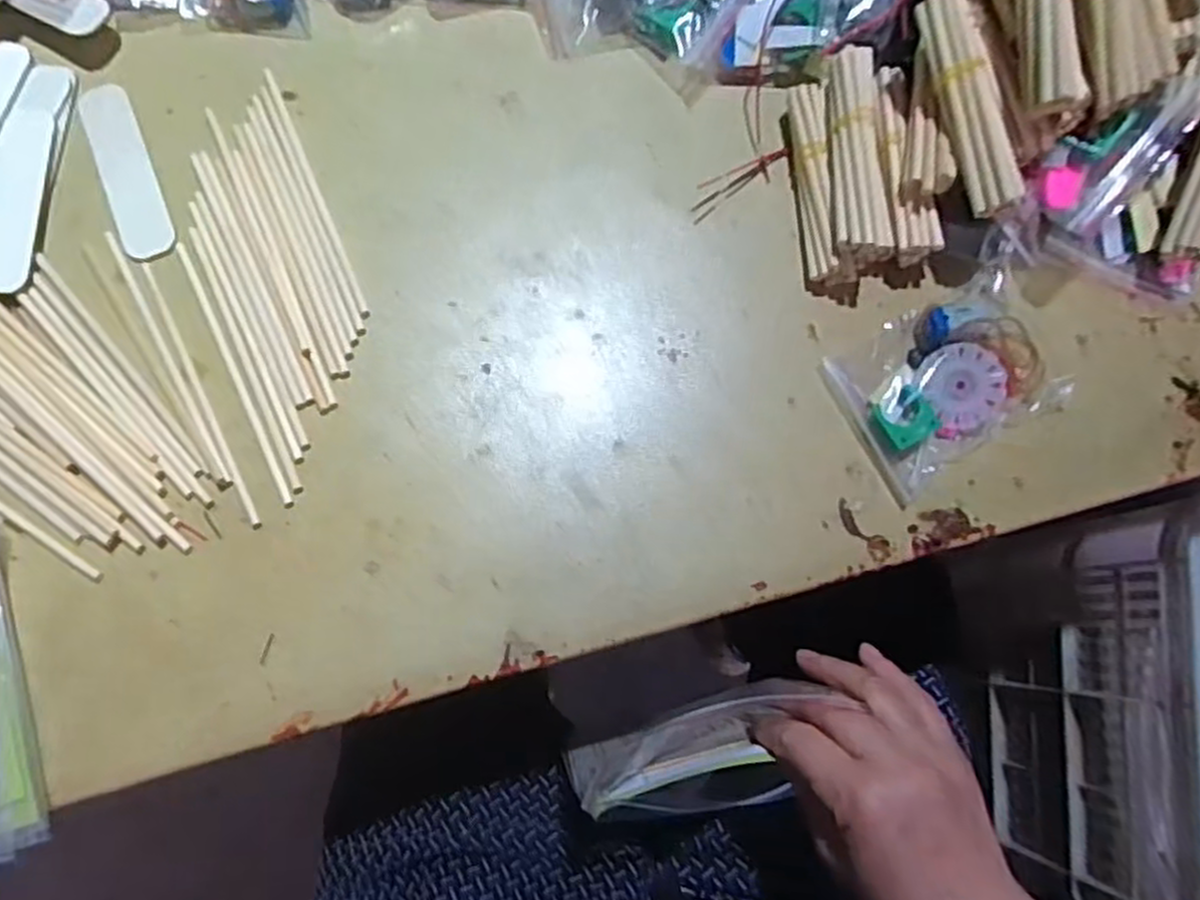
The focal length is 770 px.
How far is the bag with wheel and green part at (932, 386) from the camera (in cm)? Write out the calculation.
Endpoints: (858, 439), (1030, 333)
True span ≈ 9.9 cm
Span in the image = √((1030 − 858)² + (439 − 333)²) = 202 px
Distance = focal length × true span / span in the image = 770 × 9.9 / 202 = 37.7 cm
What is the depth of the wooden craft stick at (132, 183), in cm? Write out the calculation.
Endpoints: (96, 86), (154, 259)
True span ≈ 9.7 cm
Span in the image = √((154 − 96)² + (259 − 86)²) = 182 px
Distance = focal length × true span / span in the image = 770 × 9.7 / 182 = 41.0 cm
